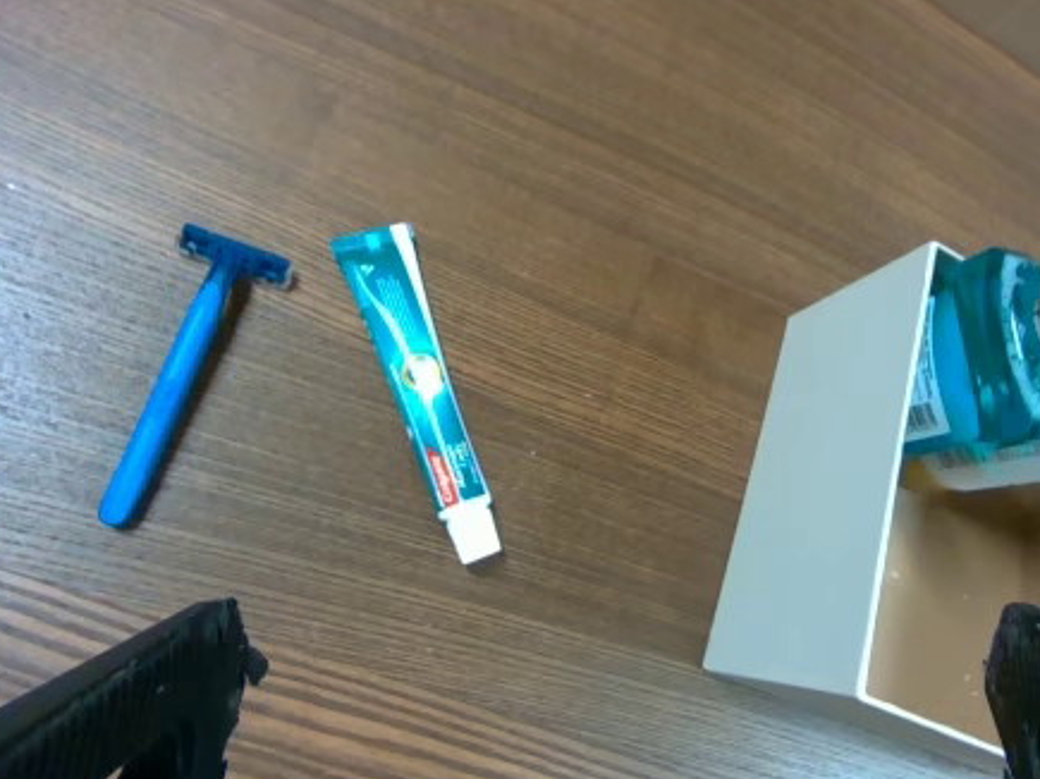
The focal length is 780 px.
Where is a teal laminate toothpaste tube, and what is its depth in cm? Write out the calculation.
Location: (376, 254)
Opposite edges: (369, 231), (496, 551)
Size in the image = √((496 - 369)² + (551 - 231)²) = 344 px
Real size ≈ 14.1 cm
Depth = focal length · real size / size in the image = 780 · 14.1 / 344 = 32.0 cm
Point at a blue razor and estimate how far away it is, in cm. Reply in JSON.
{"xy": [240, 261], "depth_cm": 29.6}
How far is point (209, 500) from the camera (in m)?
0.28
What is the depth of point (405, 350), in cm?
30.9
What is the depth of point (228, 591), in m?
0.28
